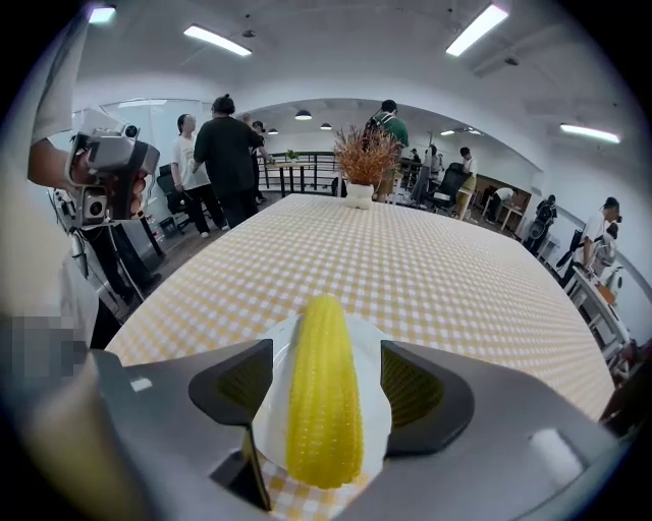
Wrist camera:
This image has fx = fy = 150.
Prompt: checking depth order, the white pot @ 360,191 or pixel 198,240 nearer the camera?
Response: The white pot @ 360,191

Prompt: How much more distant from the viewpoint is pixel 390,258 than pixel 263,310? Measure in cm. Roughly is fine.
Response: 11 centimetres

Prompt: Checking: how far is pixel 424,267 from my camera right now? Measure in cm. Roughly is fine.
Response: 28 centimetres

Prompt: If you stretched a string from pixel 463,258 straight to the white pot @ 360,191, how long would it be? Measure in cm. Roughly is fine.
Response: 37 centimetres

